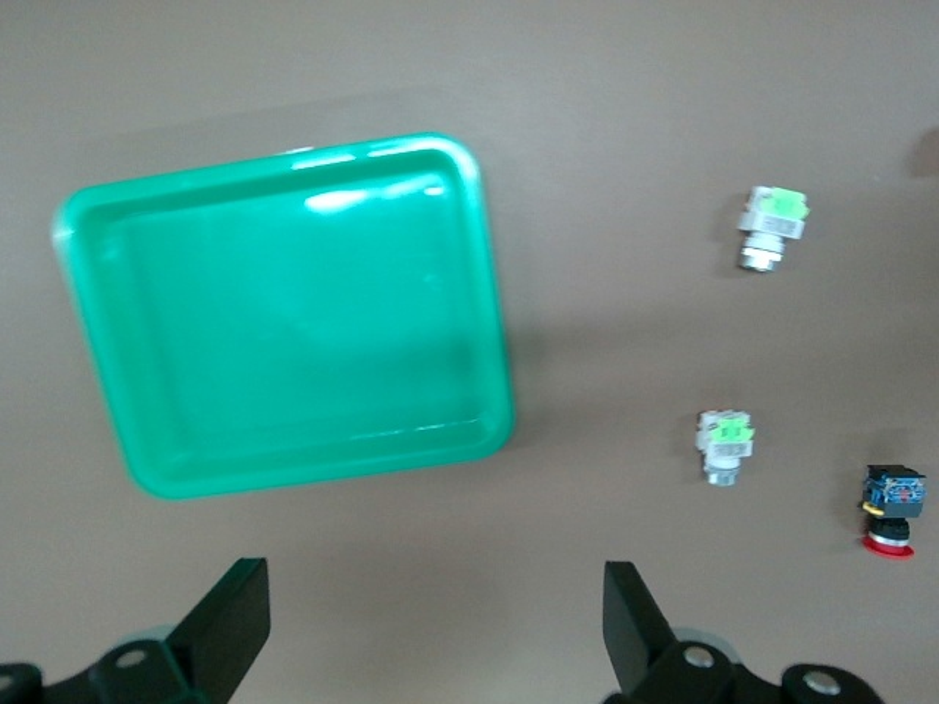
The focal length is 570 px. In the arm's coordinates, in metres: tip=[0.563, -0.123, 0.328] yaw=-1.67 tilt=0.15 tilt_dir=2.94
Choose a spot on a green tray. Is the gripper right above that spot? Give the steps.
Green tray: at (288, 311)
Going straight down, the gripper lands at: (467, 338)
Offset right in the picture ≈ -0.151 m
Offset up in the picture ≈ 0.026 m
Picture right, in the arm's axes = (cos(yaw), sin(yaw)) = (cos(-1.67), sin(-1.67)) = (-0.099, -0.995)
Picture up, in the arm's axes = (-sin(yaw), cos(yaw)) = (0.995, -0.099)
Move = offset right × picture right + offset up × picture up = -0.151 × (-0.099, -0.995) + 0.026 × (0.995, -0.099) = (0.041, 0.148) m
New position = tip + move = (0.563, -0.123) + (0.041, 0.148) = (0.604, 0.025) m
Length of the move = √(0.041² + 0.148²) = 0.154 m
Lined up (within 0.02 m)? 0.154 ≥ 0.02, so no
